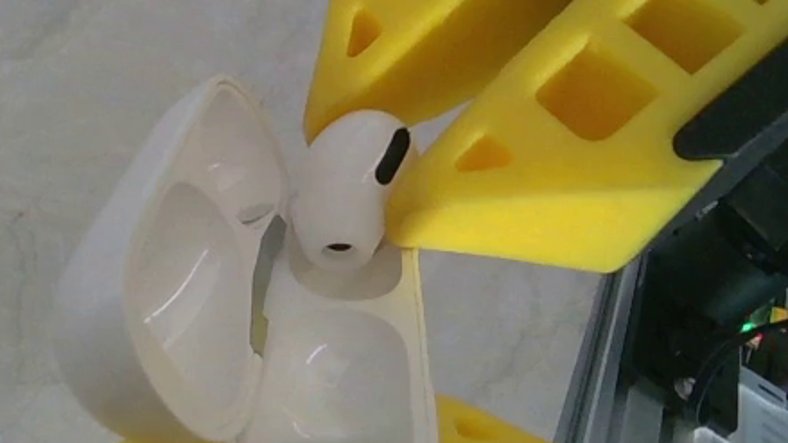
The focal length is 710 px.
How wide must the gripper open to fit around the glossy white earbud? Tell me briefly.
Just about 0.5 inches.
From end to end, how long is the glossy white earbud? Tell me briefly.
around 0.8 inches
What's the spatial distance between the glossy white earbud at (354, 162) and the white charging case at (325, 420)? Tell me briefly.
Close to 1.3 inches.
